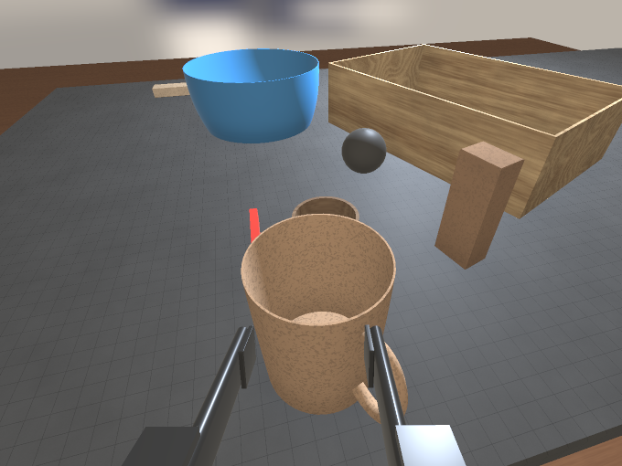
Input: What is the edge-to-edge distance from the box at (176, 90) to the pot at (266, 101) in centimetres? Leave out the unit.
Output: 12.1
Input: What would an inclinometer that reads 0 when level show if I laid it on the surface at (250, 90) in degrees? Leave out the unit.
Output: 89
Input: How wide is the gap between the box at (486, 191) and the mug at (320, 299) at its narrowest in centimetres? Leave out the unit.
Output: 13.2
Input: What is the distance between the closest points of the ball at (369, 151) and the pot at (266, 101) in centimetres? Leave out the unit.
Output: 12.6
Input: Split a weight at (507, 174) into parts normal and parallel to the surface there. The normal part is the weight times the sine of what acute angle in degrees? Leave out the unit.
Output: 0
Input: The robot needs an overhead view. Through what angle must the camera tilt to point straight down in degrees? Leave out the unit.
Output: 49
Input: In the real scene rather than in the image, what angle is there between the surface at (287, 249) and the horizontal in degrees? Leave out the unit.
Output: 89
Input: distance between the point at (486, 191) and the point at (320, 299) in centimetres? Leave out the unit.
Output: 17.8
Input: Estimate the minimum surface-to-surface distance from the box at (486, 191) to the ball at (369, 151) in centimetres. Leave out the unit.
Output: 15.0
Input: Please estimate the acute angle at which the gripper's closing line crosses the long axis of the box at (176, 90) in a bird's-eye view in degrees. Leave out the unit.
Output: 14
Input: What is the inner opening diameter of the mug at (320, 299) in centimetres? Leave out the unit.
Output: 9.3
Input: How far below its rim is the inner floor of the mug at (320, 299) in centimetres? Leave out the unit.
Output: 11.2
